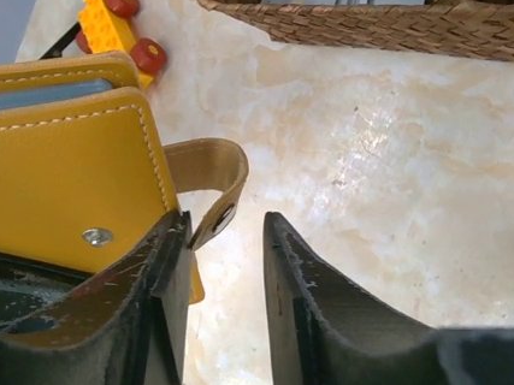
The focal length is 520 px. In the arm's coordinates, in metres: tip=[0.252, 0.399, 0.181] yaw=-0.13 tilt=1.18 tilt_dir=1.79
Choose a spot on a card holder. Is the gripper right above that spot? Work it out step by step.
Card holder: pixel (43, 179)
Where the gripper would land: (424, 235)
Offset right in the image ≈ -0.022 m
Offset up in the image ≈ 0.009 m
Image right, in the arm's axes = (cos(yaw), sin(yaw)) = (cos(-0.13), sin(-0.13)) = (0.992, -0.130)
Image up, in the arm's axes = (-sin(yaw), cos(yaw)) = (0.130, 0.992)
Move = offset right · image right + offset up · image up = -0.022 · (0.992, -0.130) + 0.009 · (0.130, 0.992) = (-0.021, 0.012) m
Target = tip + move = (0.252, 0.399) + (-0.021, 0.012) = (0.231, 0.411) m
Distance to move = √((-0.021)² + 0.012²) = 0.024 m
Lined up (within 0.02 m)? 0.024 ≥ 0.02, so no
